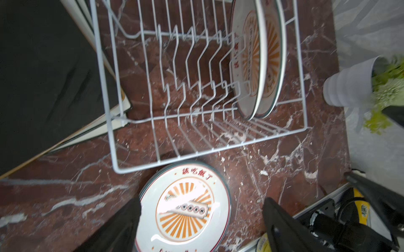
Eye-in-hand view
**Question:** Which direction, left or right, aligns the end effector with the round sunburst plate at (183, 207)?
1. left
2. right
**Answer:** 1.

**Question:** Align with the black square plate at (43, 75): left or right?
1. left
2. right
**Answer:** 1.

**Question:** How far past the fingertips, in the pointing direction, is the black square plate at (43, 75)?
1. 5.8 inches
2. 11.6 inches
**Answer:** 1.

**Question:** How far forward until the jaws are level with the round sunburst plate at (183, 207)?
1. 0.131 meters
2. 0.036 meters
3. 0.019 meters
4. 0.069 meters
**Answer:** 1.

